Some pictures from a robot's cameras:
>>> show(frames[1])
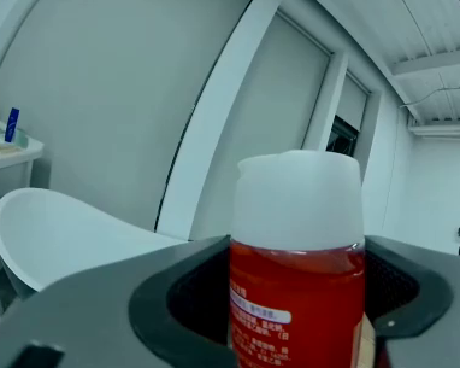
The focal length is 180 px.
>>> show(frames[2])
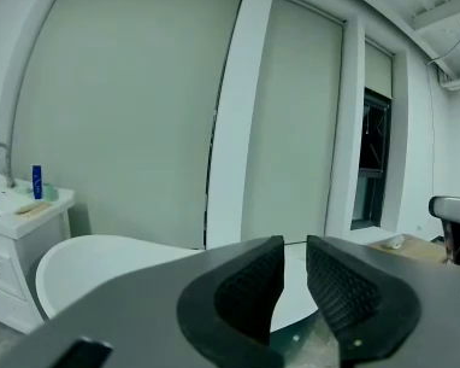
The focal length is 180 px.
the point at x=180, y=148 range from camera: 1.16 meters
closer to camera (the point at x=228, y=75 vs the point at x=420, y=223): the point at x=228, y=75
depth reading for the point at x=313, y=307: 0.71 meters
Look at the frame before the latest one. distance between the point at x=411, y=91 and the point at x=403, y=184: 1.44 meters
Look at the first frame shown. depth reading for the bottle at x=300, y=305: 0.06 meters
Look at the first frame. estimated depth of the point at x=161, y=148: 1.23 meters
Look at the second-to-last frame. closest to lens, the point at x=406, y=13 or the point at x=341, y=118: the point at x=406, y=13
